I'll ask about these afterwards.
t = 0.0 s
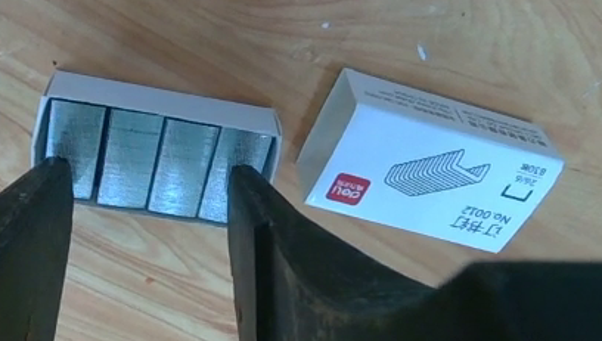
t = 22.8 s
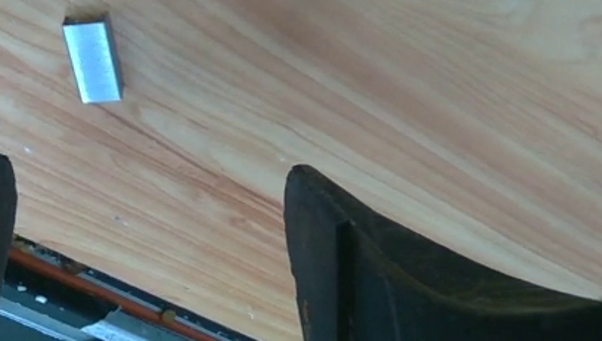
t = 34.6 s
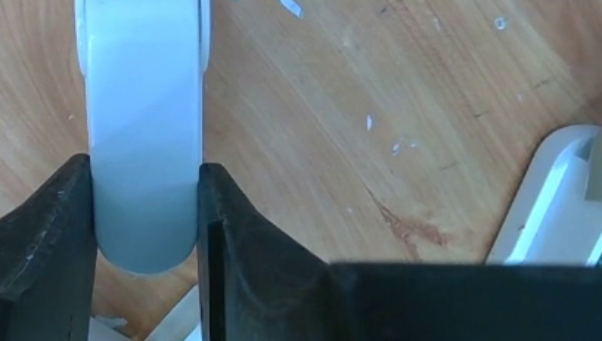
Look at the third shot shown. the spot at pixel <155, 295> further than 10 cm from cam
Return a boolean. True
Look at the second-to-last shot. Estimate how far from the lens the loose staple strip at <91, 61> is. Approximately 16.9 cm
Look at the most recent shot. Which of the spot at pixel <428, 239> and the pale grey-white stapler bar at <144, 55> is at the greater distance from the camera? The spot at pixel <428, 239>
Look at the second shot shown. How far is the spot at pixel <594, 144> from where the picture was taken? Approximately 22.7 cm
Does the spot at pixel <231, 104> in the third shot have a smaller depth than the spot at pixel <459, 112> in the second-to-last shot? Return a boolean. True
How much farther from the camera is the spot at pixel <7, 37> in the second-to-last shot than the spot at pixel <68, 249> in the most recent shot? 6.7 cm
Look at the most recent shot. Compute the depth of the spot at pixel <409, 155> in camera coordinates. Approximately 17.7 cm
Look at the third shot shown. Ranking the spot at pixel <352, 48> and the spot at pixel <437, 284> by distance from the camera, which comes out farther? The spot at pixel <352, 48>
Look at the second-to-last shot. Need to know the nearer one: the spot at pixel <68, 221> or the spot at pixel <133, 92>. The spot at pixel <133, 92>
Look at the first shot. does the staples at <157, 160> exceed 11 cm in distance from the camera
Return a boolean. True
